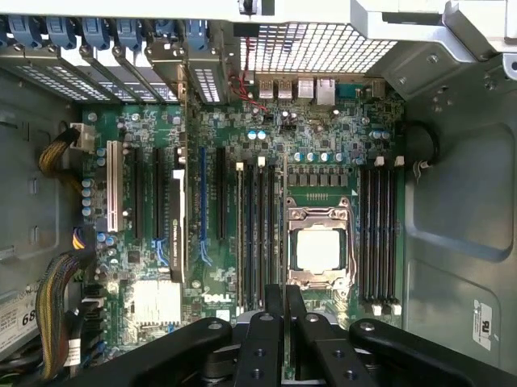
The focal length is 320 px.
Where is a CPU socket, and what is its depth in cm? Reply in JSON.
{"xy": [320, 245], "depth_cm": 31.6}
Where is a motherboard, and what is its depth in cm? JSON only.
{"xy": [214, 203], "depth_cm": 31.7}
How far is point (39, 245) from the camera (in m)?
0.256
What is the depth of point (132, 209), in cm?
30.5
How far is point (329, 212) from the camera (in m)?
0.319
